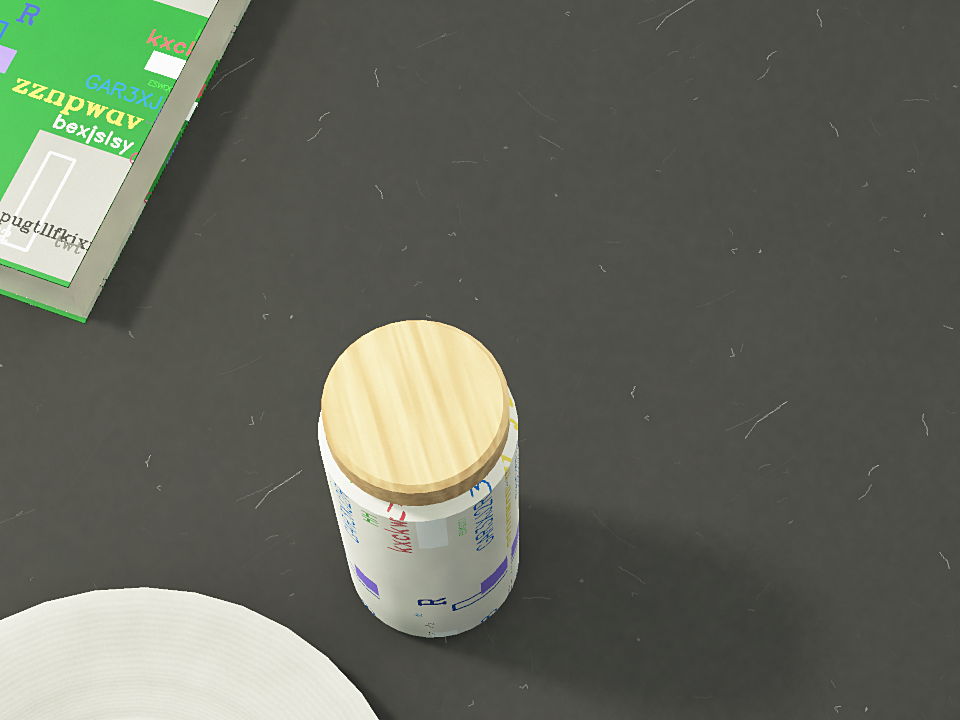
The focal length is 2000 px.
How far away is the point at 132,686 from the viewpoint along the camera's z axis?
28.83 inches

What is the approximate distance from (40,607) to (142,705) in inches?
2.07

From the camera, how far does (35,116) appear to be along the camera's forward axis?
2.645ft

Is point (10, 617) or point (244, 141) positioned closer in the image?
point (10, 617)

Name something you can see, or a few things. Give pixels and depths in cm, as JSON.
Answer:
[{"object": "jar", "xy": [424, 475], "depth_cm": 61.2}]

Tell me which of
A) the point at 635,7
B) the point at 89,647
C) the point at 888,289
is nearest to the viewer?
the point at 89,647

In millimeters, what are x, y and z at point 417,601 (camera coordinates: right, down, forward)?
(-22, 85, 702)

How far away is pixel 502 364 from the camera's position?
79.2cm

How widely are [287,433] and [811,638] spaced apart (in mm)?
216

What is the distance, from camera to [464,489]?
62.1 centimetres

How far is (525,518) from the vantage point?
765 mm

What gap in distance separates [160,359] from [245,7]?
16.9cm

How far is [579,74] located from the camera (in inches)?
33.40

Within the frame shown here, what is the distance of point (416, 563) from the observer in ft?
2.178

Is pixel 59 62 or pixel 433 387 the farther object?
pixel 59 62

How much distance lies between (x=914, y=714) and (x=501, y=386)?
0.727ft

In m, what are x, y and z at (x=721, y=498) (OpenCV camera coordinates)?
(0.093, 0.053, 0.767)

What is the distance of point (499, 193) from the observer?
2.706 feet
